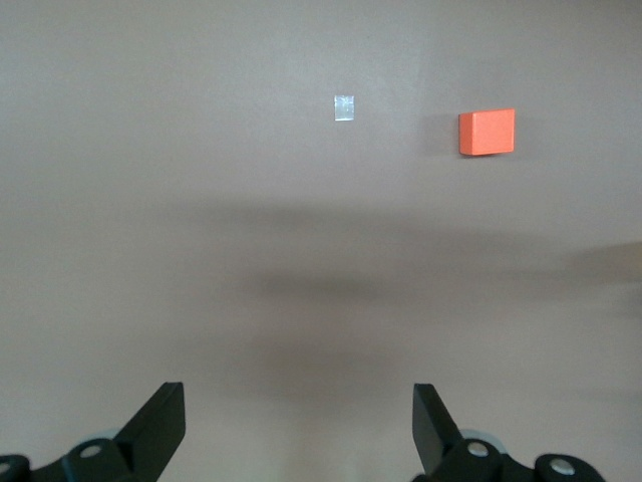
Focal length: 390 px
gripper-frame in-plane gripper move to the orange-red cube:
right 20.1 cm, up 17.0 cm
